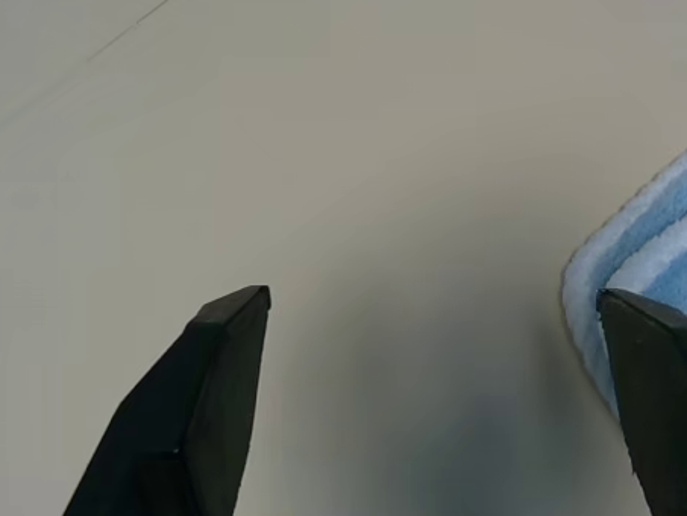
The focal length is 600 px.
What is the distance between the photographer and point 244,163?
22.5 centimetres

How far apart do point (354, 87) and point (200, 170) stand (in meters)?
0.07

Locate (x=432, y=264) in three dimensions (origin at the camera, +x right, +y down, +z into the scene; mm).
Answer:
(29, 2, 193)

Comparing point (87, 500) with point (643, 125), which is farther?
point (643, 125)

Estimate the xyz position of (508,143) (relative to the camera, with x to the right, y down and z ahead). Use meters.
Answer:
(0.055, -0.038, 0.197)

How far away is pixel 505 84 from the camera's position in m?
0.20

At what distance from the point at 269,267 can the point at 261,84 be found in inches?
2.90

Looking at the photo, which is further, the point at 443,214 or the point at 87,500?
the point at 443,214

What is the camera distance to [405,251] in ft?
0.65

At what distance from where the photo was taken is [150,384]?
0.09m

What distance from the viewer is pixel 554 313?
0.18 m

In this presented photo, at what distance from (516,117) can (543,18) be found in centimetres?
3.9

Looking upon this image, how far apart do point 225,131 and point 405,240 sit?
0.276 feet

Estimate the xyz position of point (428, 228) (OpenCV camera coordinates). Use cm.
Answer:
(2.8, -1.0, 19.8)

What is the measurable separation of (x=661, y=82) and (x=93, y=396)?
22.1 centimetres

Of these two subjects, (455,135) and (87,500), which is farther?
(455,135)

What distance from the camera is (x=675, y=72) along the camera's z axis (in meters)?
0.18

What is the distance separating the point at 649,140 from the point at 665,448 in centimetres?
12.0

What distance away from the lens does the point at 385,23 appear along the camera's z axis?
22.5cm

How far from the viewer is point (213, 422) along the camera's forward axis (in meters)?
0.09

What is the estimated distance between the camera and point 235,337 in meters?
0.11
